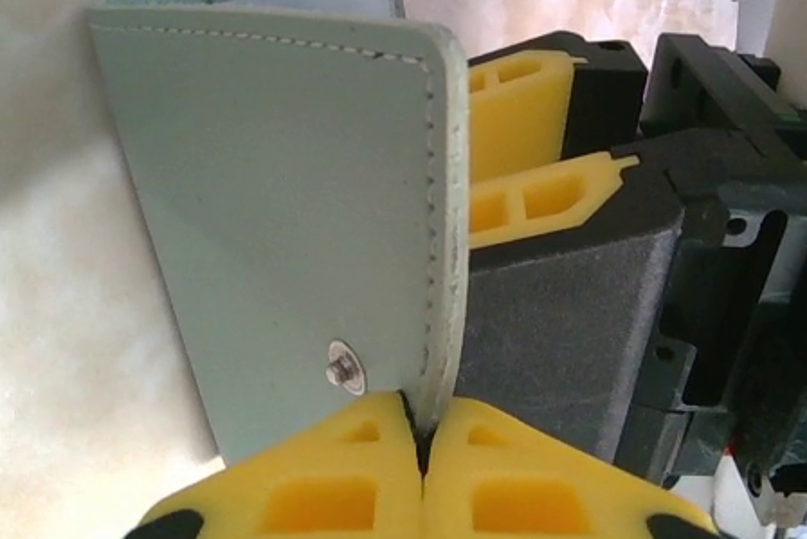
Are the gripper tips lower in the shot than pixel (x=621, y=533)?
No.

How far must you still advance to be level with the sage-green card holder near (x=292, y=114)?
It's 1.1 cm.

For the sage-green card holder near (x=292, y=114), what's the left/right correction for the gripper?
Close to 1.6 cm left.

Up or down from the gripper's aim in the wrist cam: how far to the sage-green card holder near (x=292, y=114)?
Should be 4.1 cm up.

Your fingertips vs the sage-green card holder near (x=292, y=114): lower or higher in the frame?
The fingertips are lower in the frame.

